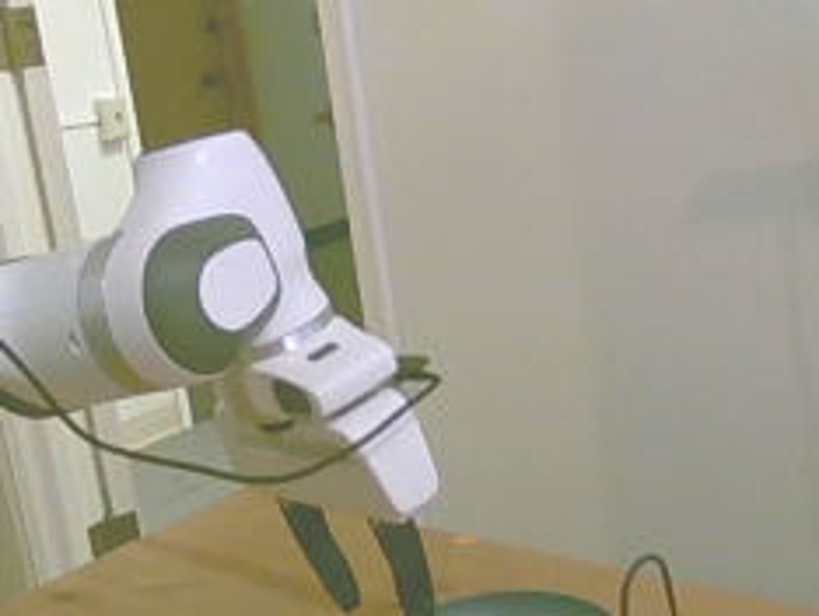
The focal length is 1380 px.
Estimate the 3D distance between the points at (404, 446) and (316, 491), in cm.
9.7
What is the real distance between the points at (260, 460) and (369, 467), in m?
0.146
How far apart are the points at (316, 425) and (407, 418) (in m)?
0.055
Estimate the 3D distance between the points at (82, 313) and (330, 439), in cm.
17.8
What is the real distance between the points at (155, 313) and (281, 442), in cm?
19.5
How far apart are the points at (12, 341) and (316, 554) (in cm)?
28.0
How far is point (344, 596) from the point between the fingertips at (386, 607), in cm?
4.1
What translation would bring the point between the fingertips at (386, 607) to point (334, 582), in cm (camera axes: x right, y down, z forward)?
-3.8, -1.3, 2.1
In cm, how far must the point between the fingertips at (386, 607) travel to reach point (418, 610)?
5.1
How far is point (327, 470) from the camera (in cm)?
87.8
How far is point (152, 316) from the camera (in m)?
0.745
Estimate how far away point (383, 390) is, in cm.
84.4
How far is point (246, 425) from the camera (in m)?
0.937
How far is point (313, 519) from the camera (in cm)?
95.8
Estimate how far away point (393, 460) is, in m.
0.829
